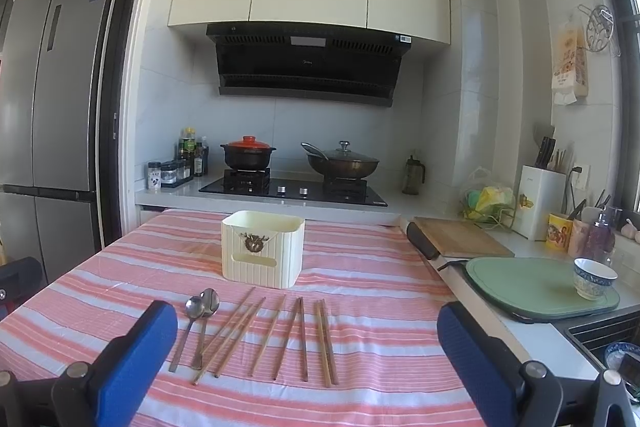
Suppose the fingers open to 10 cm. Is the red-lidded pot at (249, 153) too wide to slip between them?
(1) No
(2) Yes
2
I need the wooden cutting board at (455, 239) at the red-lidded pot at (249, 153). Do I move it left or right in the picture?
(1) left
(2) right
1
For the red-lidded pot at (249, 153) to end up at the green tray at (535, 290), does it shift right or left?
(1) left
(2) right
2
Okay, so there's the wooden cutting board at (455, 239). Is the green tray at (535, 290) farther from the camera than that, or closer?
(1) farther
(2) closer
2
